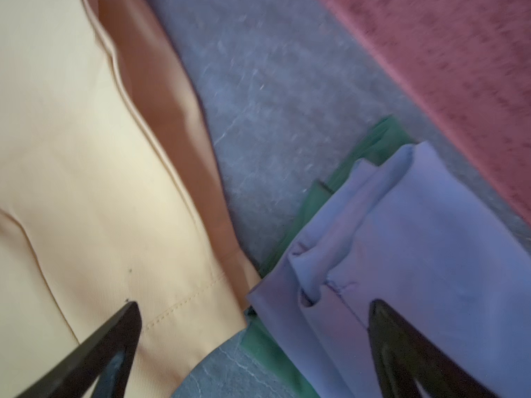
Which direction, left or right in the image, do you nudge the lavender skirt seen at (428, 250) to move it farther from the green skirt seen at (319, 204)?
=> right
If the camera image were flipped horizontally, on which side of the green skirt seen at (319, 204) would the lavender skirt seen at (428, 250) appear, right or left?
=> left
